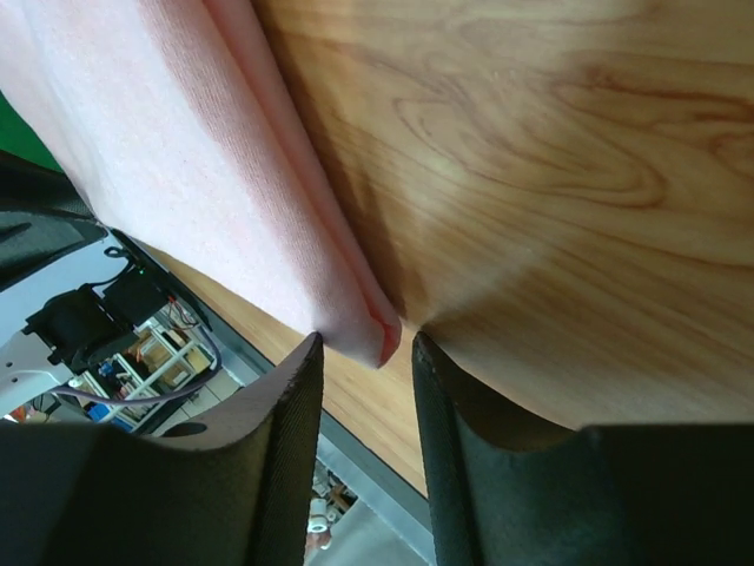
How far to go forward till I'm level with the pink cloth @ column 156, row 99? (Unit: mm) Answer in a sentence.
Measured along the approach axis, the fingertips are short of the pink cloth @ column 156, row 99 by 23 mm.
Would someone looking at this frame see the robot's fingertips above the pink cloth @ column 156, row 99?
No.
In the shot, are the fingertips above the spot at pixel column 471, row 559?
Yes.
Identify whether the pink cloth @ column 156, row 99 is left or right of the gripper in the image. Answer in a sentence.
Aligning the TCP with the pink cloth @ column 156, row 99 requires a shift to the left.
